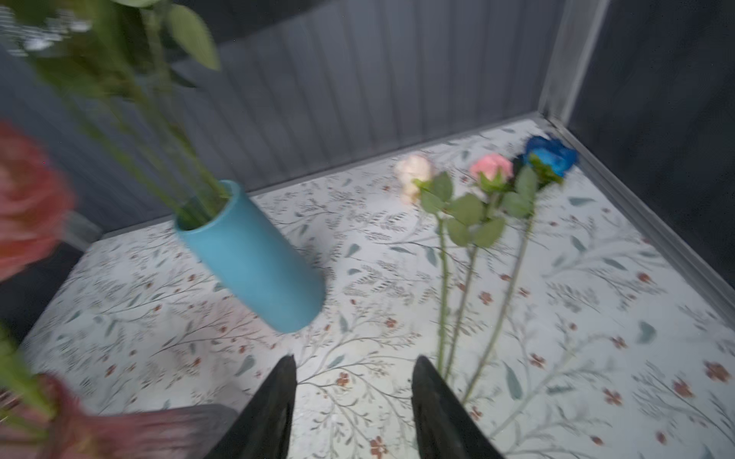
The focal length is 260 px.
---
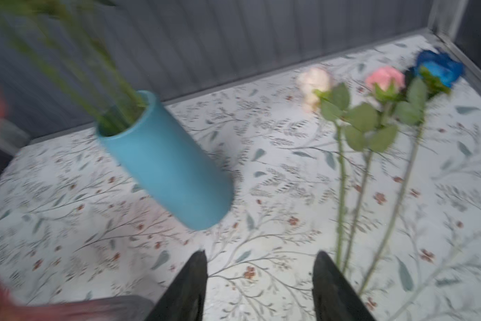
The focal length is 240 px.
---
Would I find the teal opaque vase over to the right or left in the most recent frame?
left
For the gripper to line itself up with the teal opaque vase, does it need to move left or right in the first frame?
left
